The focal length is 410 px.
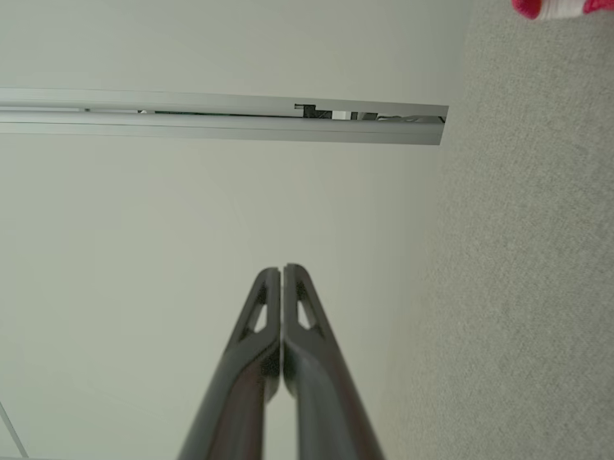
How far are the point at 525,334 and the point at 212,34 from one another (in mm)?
558

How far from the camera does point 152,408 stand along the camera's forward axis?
88.9 cm

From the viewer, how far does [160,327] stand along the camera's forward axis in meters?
0.80

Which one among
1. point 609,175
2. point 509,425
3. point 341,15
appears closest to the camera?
point 609,175

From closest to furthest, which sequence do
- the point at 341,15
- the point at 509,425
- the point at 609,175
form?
the point at 609,175 → the point at 509,425 → the point at 341,15

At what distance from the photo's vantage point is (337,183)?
713 mm

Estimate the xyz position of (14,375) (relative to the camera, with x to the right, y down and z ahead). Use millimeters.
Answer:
(-632, 315, 809)

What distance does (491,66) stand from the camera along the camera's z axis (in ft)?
1.00

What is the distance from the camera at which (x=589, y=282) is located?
193 mm

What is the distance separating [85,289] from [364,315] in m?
0.55

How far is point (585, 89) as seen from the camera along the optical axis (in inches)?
8.12

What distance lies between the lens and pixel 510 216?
0.26 m

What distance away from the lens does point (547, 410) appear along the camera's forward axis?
0.698 feet

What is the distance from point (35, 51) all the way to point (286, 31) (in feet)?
1.24

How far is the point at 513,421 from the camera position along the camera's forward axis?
0.24 meters

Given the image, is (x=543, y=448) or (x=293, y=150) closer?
(x=543, y=448)

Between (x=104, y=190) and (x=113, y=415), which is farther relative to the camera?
(x=113, y=415)

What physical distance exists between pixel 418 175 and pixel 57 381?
0.86m

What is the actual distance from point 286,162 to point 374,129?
0.512 feet

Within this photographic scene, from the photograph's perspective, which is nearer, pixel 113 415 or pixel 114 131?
pixel 114 131

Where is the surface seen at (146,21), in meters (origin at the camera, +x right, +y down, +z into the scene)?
(-0.236, -0.306, 0.579)

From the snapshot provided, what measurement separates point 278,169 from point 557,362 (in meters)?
0.54

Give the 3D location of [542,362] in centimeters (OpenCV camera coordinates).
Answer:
(12.4, 7.0, 21.9)
